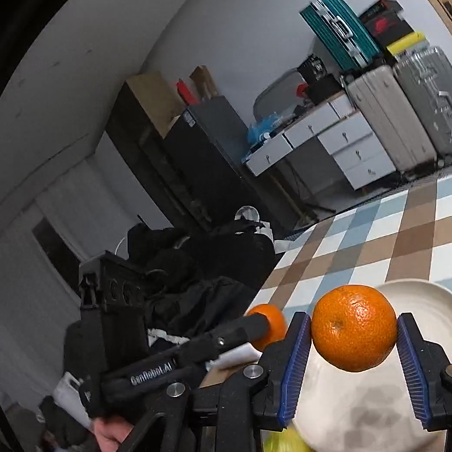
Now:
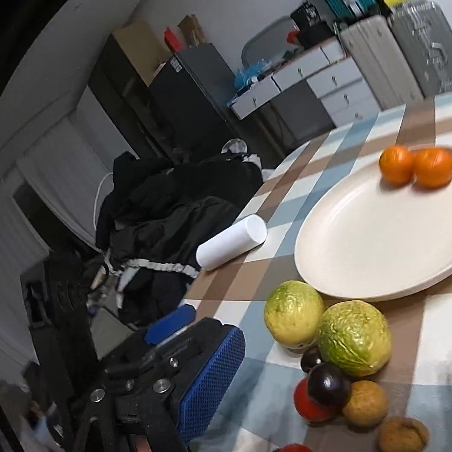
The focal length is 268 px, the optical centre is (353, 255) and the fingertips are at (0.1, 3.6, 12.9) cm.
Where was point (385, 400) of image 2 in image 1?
out of view
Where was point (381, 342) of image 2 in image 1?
out of view
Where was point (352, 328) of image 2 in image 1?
out of view
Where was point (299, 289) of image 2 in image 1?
[289, 439]
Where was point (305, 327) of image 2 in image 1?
out of view
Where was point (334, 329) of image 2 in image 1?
out of view
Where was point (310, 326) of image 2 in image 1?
out of view
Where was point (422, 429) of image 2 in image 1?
out of view
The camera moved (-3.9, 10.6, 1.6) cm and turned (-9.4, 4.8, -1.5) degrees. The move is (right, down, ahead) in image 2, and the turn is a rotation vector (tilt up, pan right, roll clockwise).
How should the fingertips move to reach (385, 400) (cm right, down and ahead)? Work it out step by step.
In image 1: out of view, so can't triangulate
Depth by eye ≈ 13.9 cm
Right of the camera ≈ 1.9 cm
Down from the camera ≈ 8.5 cm
Offset = (right, down, depth) − fingertips = (1.9, 8.5, 13.9) − (0.1, 3.6, 12.9) = (1.8, 4.9, 1.0) cm
Between the fingers? no
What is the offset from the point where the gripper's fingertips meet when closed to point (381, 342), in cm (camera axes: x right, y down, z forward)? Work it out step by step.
In image 1: out of view, so can't triangulate
Depth by eye ≈ 14.7 cm
Right of the camera ≈ 1.6 cm
Down from the camera ≈ 5.0 cm
Offset = (right, down, depth) − fingertips = (1.6, 5.0, 14.7) − (0.1, 3.6, 12.9) = (1.5, 1.4, 1.8) cm
Between the fingers? maybe
